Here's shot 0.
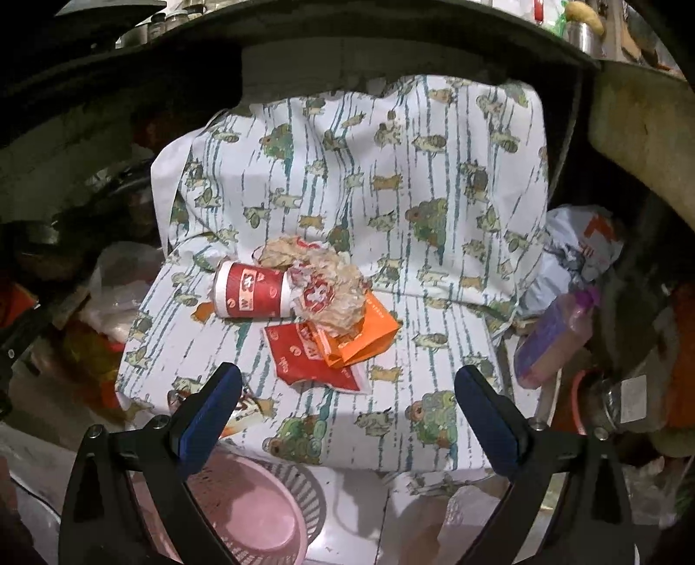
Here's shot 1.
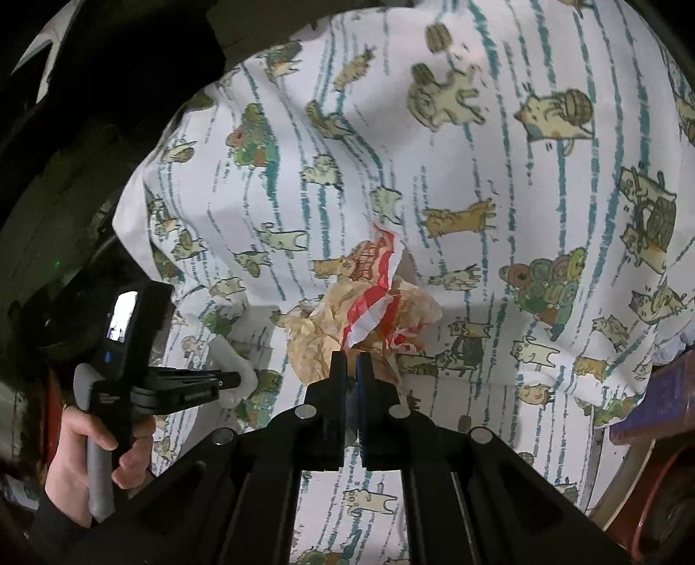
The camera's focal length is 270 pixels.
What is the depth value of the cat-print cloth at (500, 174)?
4.1 in
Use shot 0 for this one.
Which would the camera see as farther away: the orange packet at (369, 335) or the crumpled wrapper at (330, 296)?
the orange packet
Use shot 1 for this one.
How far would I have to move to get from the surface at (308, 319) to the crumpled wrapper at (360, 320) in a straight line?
1.3 in
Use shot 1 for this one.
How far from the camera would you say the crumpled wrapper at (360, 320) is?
5.2 in
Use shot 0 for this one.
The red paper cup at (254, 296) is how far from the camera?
12.8 in
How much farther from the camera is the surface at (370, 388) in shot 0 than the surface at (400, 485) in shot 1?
4.2 in
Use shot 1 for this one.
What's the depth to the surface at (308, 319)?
5.9 in
